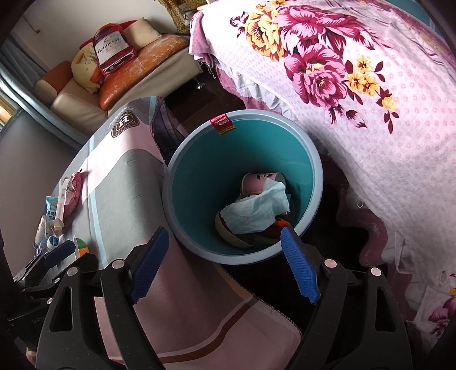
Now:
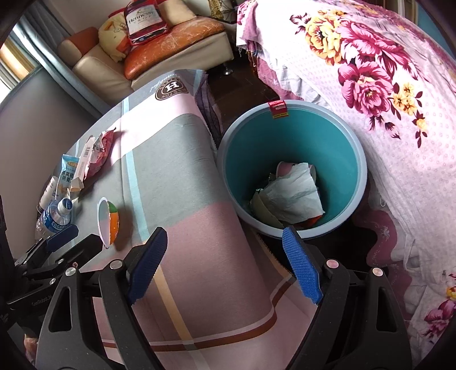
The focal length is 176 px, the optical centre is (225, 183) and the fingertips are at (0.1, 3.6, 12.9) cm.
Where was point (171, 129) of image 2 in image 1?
[119, 167]
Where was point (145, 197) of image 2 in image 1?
[104, 234]
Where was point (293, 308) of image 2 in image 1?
[250, 330]
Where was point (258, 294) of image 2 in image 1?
[192, 320]
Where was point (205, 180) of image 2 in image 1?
[141, 216]
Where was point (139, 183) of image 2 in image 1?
[100, 221]
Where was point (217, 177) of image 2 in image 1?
[154, 211]
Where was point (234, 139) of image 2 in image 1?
[180, 166]
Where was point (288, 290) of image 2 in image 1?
[247, 312]
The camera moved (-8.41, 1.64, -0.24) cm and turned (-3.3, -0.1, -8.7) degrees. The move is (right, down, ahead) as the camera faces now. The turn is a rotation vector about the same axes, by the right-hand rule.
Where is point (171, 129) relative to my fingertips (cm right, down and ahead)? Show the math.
In image 1: (119, 167)
Lens distortion: too large to triangulate
Depth ~ 24.7 cm
Right of the camera ~ -8.1 cm
Down from the camera ~ -8.2 cm
Offset = (right, down, depth) - fingertips = (-8.1, -8.2, 24.7) - (0.1, 3.6, 12.9) = (-8.2, -11.8, 11.8) cm
Between the fingers? no
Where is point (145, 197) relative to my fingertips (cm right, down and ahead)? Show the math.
In image 1: (104, 234)
Lens distortion: too large to triangulate
Depth ~ 21.5 cm
Right of the camera ~ -10.5 cm
Down from the camera ~ 1.9 cm
Offset = (right, down, depth) - fingertips = (-10.5, 1.9, 21.5) - (0.1, 3.6, 12.9) = (-10.6, -1.7, 8.6) cm
Between the fingers? no
